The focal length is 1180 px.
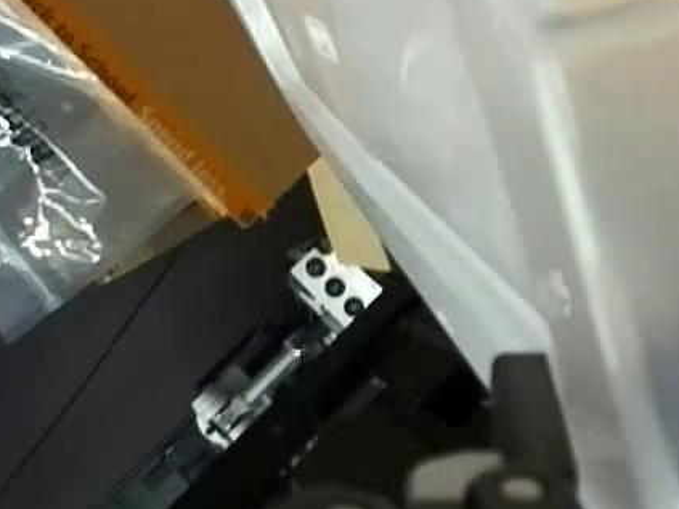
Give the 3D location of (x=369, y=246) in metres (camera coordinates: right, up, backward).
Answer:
(0.027, 0.007, -1.013)

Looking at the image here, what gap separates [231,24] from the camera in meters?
0.901

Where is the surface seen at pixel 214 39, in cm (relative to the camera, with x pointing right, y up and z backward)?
(-9.1, 15.9, -89.3)

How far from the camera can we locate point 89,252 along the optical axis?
3.303 feet

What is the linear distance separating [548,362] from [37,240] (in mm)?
868

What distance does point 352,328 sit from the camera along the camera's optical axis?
1.686 meters

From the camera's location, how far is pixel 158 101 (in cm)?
86.9

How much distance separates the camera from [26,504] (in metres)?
4.935

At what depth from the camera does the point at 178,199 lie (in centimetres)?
104.3

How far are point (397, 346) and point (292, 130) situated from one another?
2.187ft

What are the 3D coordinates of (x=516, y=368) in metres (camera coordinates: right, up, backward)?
(0.024, -0.015, -0.158)

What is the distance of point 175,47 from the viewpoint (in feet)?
2.893

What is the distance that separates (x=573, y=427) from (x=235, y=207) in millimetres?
736

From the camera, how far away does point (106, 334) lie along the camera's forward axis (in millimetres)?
4936

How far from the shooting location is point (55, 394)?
4930 mm
